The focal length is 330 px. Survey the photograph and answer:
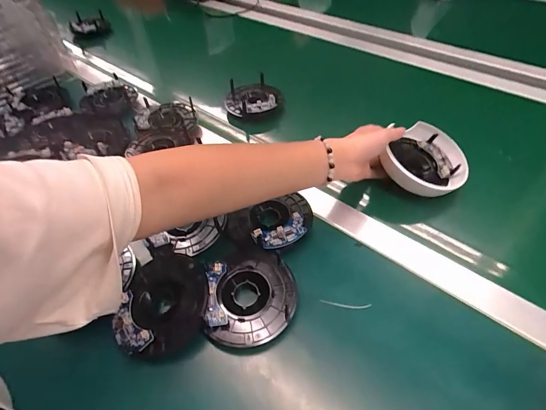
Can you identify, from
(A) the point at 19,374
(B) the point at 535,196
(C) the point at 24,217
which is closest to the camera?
(C) the point at 24,217

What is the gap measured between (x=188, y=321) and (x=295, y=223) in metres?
0.154

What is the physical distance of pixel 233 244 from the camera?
0.379 meters

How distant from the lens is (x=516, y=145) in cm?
73.8

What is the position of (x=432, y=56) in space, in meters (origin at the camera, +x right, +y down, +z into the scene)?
(0.353, -0.328, 0.738)

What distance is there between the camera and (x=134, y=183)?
0.249 m

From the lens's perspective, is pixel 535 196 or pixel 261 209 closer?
pixel 261 209

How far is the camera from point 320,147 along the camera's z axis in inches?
14.03

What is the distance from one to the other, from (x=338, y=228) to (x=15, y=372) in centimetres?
34.4

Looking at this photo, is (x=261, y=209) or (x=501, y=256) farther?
(x=501, y=256)

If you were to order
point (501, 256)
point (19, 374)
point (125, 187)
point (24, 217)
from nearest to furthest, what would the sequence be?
1. point (24, 217)
2. point (125, 187)
3. point (19, 374)
4. point (501, 256)

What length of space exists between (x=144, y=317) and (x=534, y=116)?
812 millimetres

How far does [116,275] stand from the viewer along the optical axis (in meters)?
0.250

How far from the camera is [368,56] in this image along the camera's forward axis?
0.736 metres

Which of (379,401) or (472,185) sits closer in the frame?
(379,401)

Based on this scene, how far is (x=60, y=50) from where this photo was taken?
2.251 feet

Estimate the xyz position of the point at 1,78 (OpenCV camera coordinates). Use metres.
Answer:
(-0.499, -0.231, 0.613)

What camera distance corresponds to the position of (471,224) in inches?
33.28

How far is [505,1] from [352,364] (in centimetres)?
141.9

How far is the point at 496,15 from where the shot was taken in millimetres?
1208

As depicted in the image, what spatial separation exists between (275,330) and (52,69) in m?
0.664

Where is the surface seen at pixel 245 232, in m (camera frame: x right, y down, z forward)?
(-0.032, 0.032, 0.388)

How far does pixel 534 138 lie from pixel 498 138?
6.5cm
